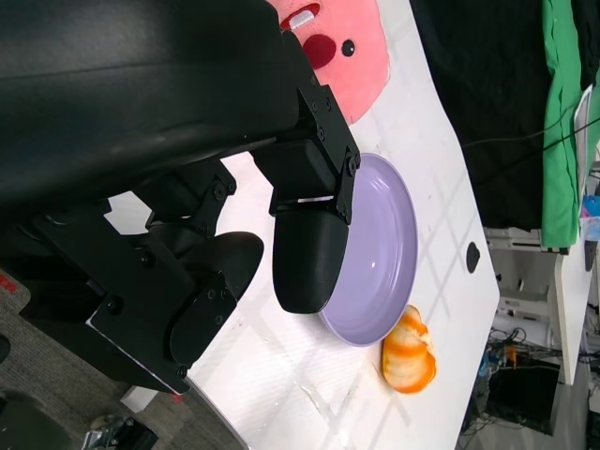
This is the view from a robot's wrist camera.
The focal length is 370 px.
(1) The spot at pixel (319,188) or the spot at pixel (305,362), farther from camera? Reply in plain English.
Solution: The spot at pixel (305,362), it's more distant.
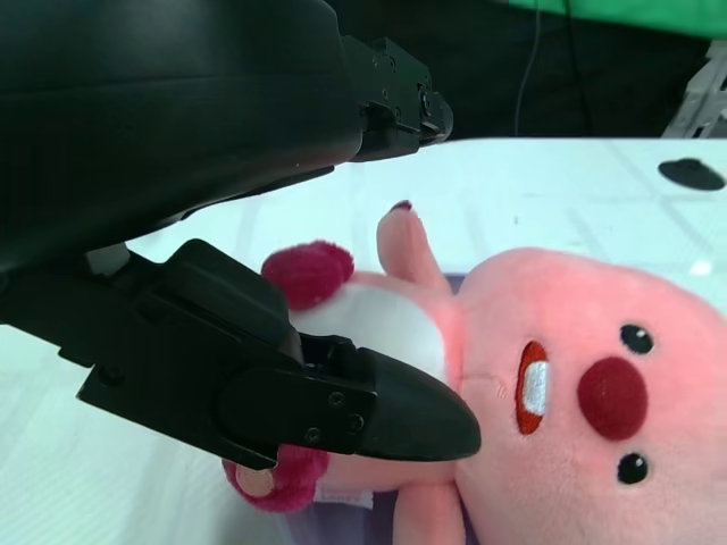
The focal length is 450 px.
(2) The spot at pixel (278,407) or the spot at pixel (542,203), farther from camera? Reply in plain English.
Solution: The spot at pixel (542,203), it's more distant.
